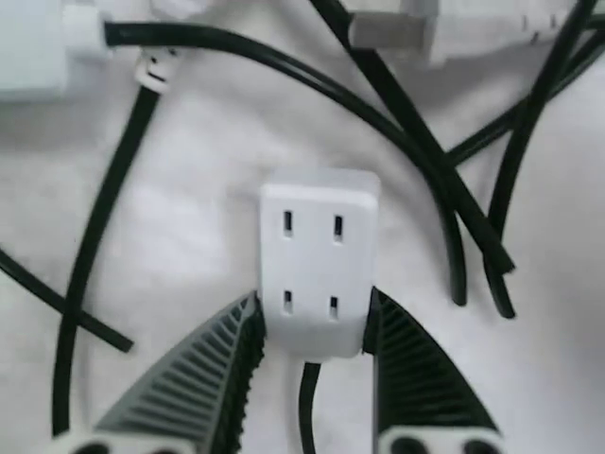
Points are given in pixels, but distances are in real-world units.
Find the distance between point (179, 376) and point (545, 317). Approx. 11 cm
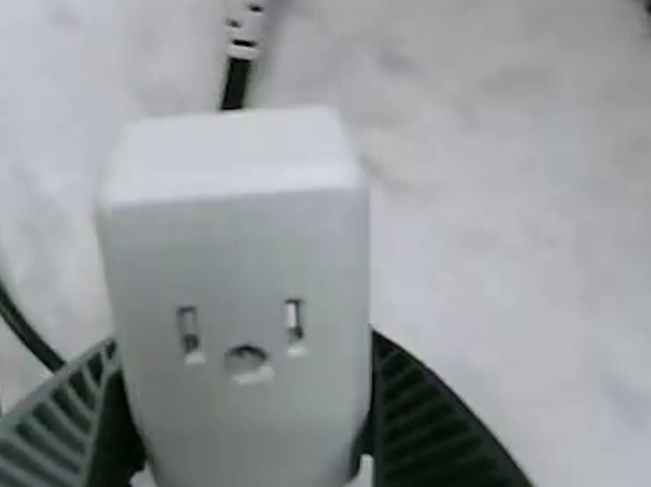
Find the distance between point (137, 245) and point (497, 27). Approx. 9 cm
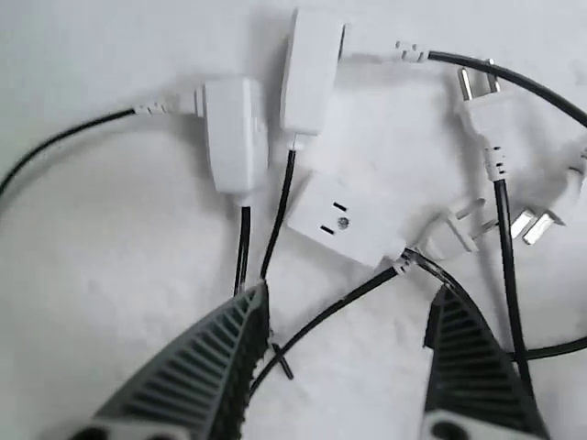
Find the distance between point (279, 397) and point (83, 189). Approx. 15 cm
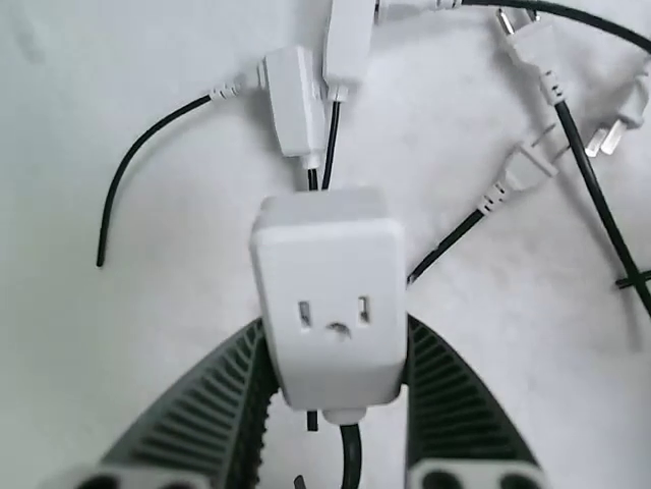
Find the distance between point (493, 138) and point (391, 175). Approx. 5 cm
